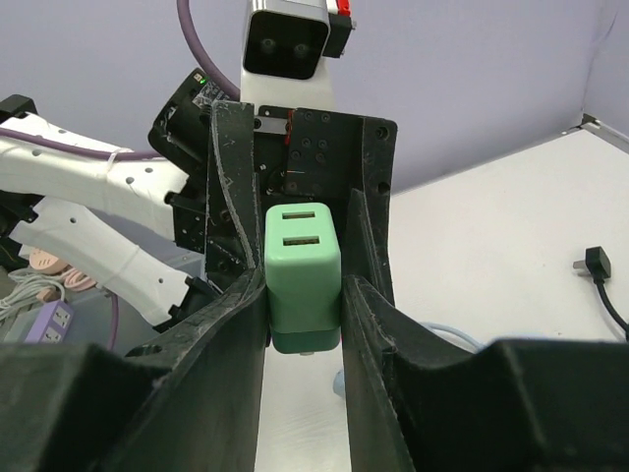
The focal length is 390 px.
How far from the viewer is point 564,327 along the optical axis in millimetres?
469

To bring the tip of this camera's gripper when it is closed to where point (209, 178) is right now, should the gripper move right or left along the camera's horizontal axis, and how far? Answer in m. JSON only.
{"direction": "left", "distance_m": 0.052}

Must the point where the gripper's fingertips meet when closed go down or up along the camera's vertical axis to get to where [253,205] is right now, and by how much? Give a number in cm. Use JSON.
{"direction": "up", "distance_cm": 3.2}

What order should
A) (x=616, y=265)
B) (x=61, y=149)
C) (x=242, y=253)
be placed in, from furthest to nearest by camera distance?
(x=616, y=265) → (x=61, y=149) → (x=242, y=253)

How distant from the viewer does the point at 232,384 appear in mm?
76

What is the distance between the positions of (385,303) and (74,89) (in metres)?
0.66

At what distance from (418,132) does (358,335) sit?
715mm

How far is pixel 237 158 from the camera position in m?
0.19

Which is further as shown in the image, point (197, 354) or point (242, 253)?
point (242, 253)

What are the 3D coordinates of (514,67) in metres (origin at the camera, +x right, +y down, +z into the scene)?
(0.367, -0.300, 0.691)

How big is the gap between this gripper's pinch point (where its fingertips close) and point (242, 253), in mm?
62

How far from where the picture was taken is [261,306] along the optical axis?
11.5 cm

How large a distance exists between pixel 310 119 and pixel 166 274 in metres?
0.35

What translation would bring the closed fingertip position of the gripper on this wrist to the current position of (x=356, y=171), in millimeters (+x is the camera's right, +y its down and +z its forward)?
(27, -53, 67)

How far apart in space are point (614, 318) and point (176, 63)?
67.9cm

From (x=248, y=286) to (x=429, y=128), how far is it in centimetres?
70.1

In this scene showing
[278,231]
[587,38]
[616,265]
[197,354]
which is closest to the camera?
[197,354]

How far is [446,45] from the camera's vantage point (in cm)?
64.8

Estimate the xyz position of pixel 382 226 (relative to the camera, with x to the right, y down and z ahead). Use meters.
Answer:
(0.036, -0.003, 0.199)

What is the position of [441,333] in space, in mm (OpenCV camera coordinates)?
(172, 134, 511)

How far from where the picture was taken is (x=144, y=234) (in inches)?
31.02

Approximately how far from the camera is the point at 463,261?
59.2 cm

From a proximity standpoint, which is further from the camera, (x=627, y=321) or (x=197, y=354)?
(x=627, y=321)

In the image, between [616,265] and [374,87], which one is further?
[374,87]

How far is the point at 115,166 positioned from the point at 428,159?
0.61 meters

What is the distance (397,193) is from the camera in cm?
76.9

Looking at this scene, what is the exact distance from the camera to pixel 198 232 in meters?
0.34
